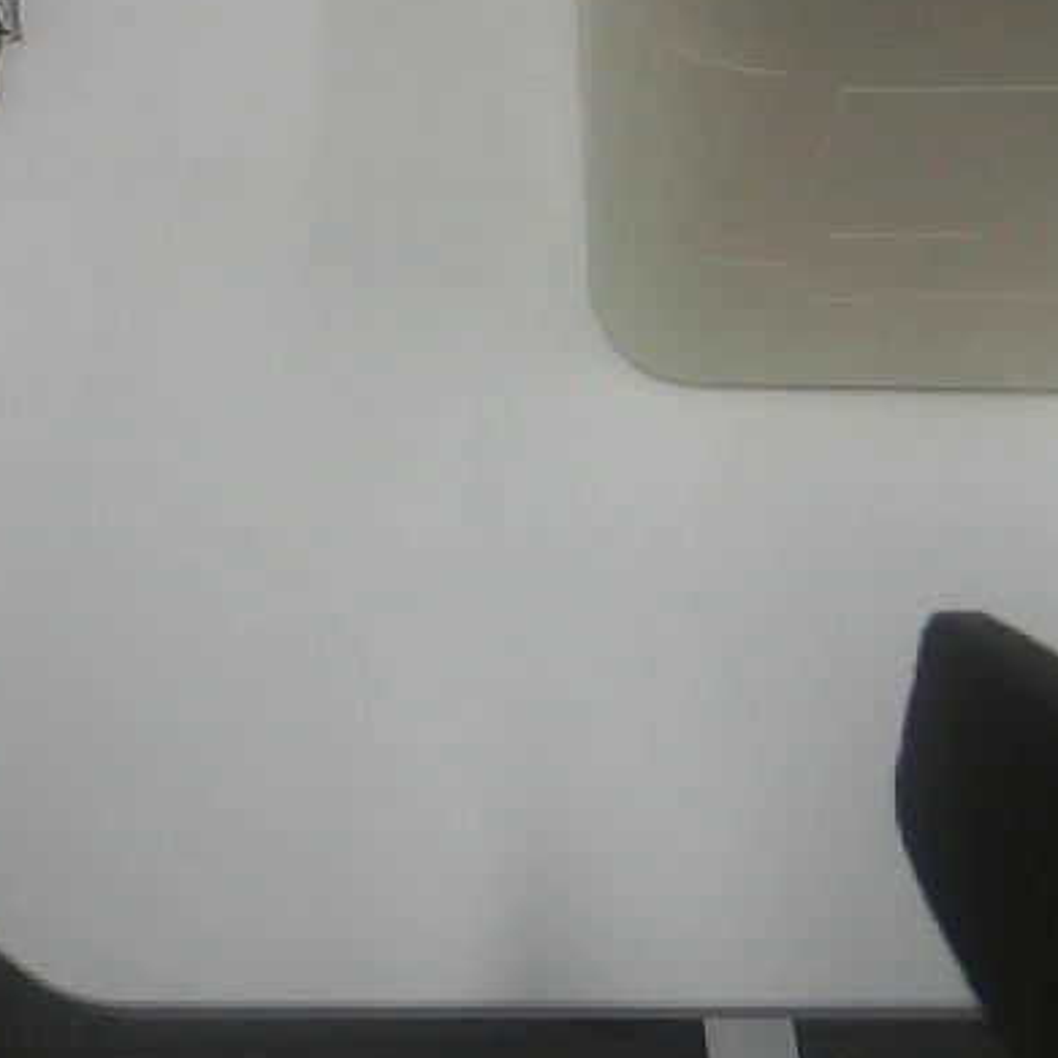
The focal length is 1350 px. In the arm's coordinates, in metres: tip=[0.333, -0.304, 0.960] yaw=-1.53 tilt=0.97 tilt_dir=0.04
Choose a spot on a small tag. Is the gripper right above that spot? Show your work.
Small tag: pixel (4, 6)
Where the gripper would land: below the image
Gap right in the image ≈ -0.129 m
Gap up in the image ≈ 0.338 m
Image right, in the arm's axes = (cos(yaw), sin(yaw)) = (cos(-1.53), sin(-1.53)) = (0.041, -0.999)
Image up, in the arm's axes = (-sin(yaw), cos(yaw)) = (0.999, 0.041)
Move = gap right × image right + gap up × image up = -0.129 × (0.041, -0.999) + 0.338 × (0.999, 0.041) = (0.332, 0.143) m
Target = tip + move = (0.333, -0.304) + (0.332, 0.143) = (0.665, -0.161) m
Distance to move = √(0.332² + 0.143²) = 0.361 m
Lined up (within 0.02 m)? 0.361 ≥ 0.02, so no
